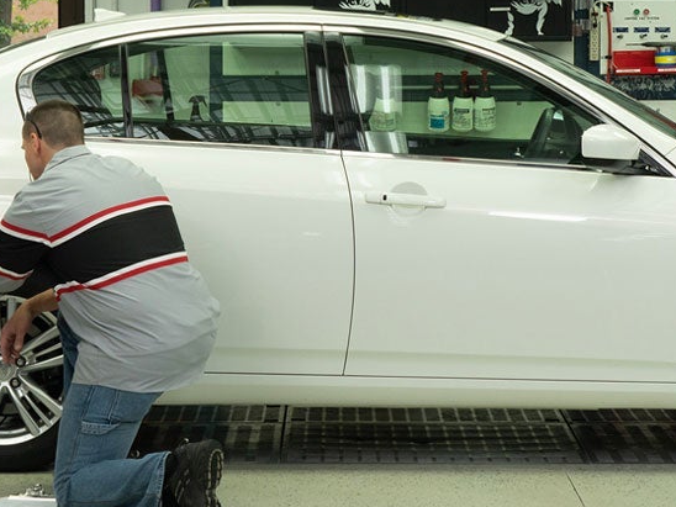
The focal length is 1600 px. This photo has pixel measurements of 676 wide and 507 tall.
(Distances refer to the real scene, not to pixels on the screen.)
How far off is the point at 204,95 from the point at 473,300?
0.97 m

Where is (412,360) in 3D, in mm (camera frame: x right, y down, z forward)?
(212, 305, 4552)

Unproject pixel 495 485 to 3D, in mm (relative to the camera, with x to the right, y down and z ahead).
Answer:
(449, 663, 4572)

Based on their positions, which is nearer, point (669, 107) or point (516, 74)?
point (516, 74)

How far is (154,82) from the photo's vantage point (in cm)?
466

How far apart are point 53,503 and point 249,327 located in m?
0.73

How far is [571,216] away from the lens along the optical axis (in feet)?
14.7

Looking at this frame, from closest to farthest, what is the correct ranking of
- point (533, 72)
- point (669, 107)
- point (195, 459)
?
point (195, 459) < point (533, 72) < point (669, 107)

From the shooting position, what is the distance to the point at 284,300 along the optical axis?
450cm

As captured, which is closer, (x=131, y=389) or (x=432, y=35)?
(x=131, y=389)

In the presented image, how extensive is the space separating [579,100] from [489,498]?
1167mm

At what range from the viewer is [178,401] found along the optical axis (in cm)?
466

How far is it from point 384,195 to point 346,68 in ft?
1.45

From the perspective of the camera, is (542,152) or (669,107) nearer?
(542,152)

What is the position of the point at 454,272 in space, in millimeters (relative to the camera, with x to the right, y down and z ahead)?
(327, 52, 4485)

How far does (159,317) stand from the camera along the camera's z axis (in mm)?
3980

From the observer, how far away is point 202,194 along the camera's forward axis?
449cm

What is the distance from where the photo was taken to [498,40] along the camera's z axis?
4.80 m

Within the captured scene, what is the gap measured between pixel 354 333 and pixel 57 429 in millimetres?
907

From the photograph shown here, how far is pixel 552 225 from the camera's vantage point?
4474 millimetres

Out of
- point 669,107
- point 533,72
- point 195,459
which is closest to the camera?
point 195,459

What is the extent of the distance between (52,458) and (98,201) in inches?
40.9

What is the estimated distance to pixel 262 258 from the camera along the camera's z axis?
14.7 ft
